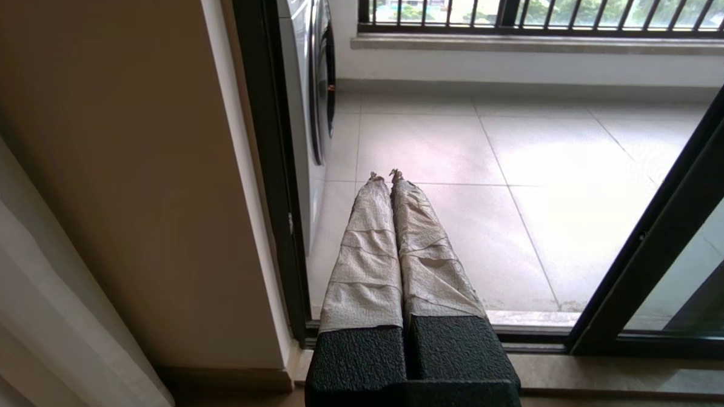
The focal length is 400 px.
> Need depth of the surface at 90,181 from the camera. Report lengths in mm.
approximately 453mm
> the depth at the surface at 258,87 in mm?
approximately 486mm
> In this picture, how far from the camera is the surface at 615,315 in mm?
approximately 866mm
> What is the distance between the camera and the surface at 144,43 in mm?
approximately 361mm
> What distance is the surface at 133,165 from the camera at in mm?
approximately 446mm
